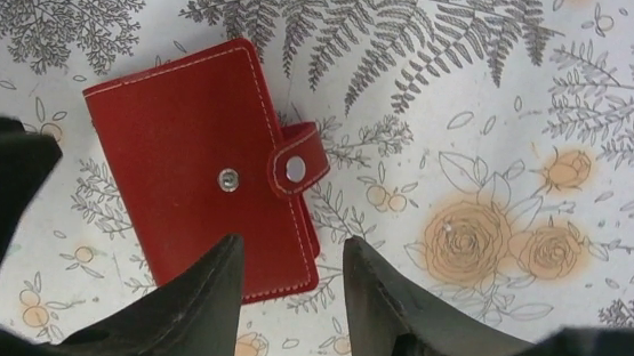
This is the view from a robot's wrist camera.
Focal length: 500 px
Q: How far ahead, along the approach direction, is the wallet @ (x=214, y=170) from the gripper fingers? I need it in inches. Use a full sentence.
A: The axial distance from the jaws to the wallet @ (x=214, y=170) is 2.1 inches.
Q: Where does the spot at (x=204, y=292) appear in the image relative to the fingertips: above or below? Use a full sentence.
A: The spot at (x=204, y=292) appears below the fingertips in the image.
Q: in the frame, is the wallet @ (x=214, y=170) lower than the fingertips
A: No.
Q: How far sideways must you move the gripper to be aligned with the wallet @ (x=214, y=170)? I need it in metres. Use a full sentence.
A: The lateral offset of the wallet @ (x=214, y=170) from the gripper fingertips is 0.032 metres to the left.
